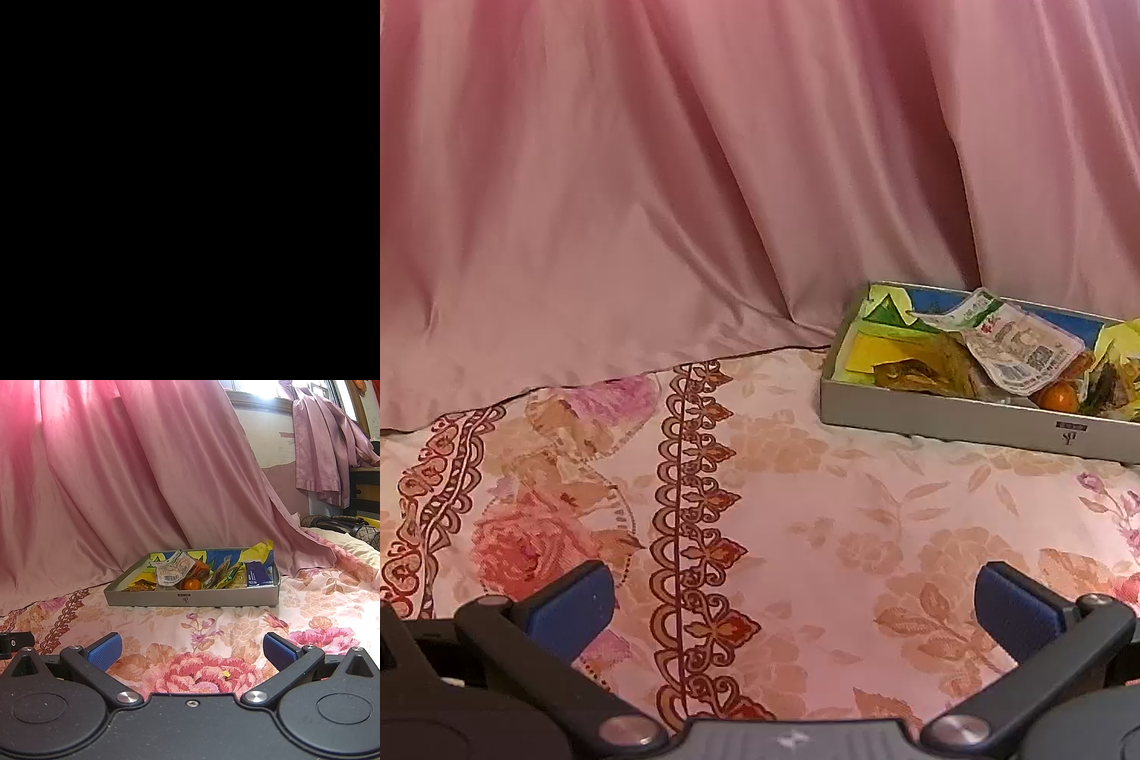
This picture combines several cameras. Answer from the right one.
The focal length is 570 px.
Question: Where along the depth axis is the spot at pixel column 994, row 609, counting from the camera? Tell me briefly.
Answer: Approximately 0.123 meters.

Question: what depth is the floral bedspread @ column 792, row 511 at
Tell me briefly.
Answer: 0.322 meters or so.

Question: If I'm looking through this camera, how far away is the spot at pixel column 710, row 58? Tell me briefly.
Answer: Depth: 0.450 meters.

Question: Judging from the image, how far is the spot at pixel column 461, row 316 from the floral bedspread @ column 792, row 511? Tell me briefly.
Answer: Just about 0.378 meters.

